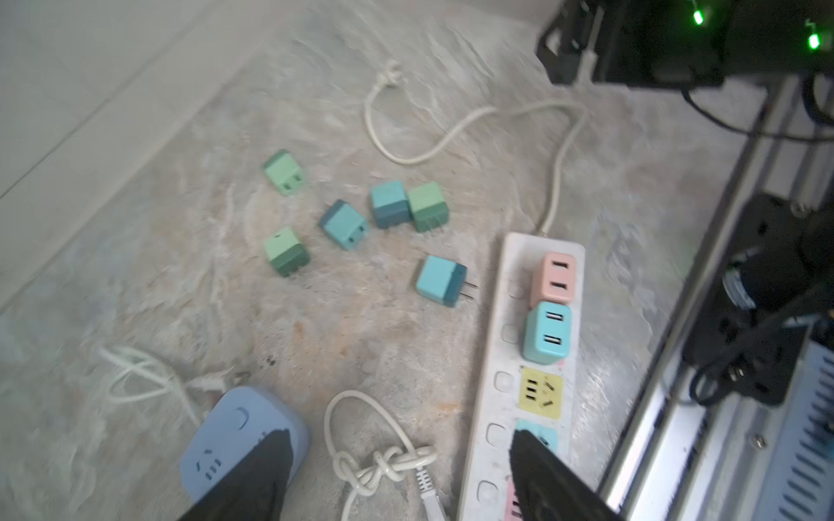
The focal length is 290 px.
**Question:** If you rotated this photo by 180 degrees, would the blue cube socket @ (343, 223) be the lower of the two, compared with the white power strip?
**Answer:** yes

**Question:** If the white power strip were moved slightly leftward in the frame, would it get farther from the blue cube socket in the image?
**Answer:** no

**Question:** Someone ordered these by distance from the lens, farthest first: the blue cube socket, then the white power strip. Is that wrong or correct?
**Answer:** correct

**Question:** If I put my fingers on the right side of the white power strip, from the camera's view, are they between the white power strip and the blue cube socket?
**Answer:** no

